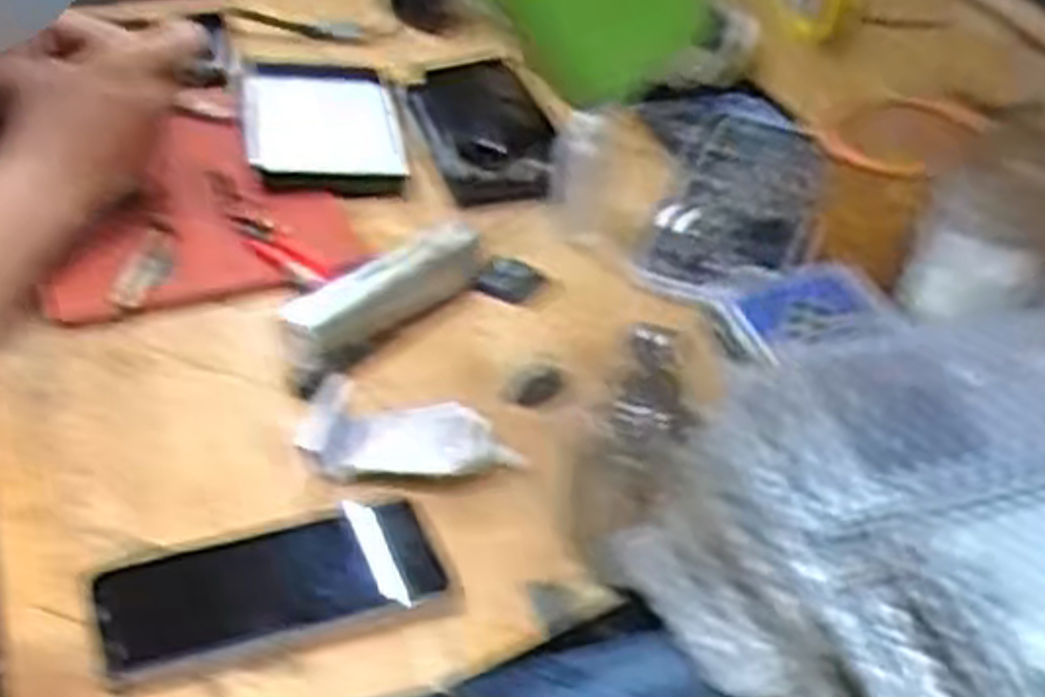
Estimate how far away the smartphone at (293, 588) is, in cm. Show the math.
Opposite edges: (95, 627), (434, 543)
Real span across the line of sight ≈ 16.2 cm
Span in pixels = √((434 − 95)² + (627 − 543)²) = 349 px
Focal length ≈ 1350 px
Distance = focal length × real span / span in pixels = 1350 × 16.2 / 349 = 62.7 cm
